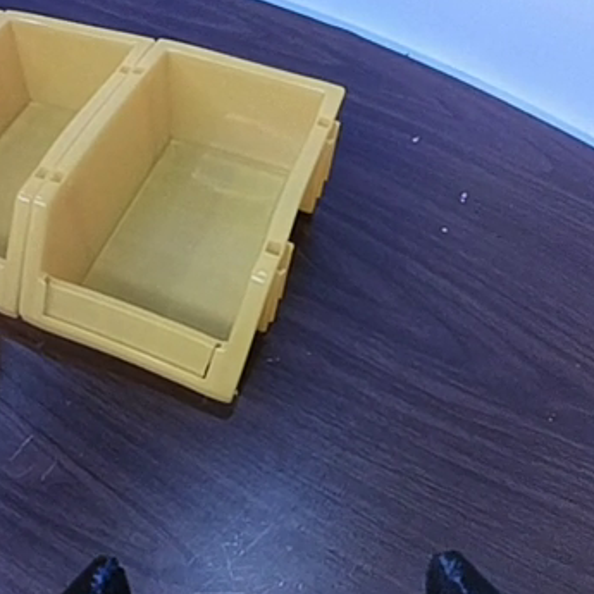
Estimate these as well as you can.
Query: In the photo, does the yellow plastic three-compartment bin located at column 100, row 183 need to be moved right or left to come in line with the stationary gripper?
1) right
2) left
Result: 1
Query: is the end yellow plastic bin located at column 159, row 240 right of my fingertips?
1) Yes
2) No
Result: 2
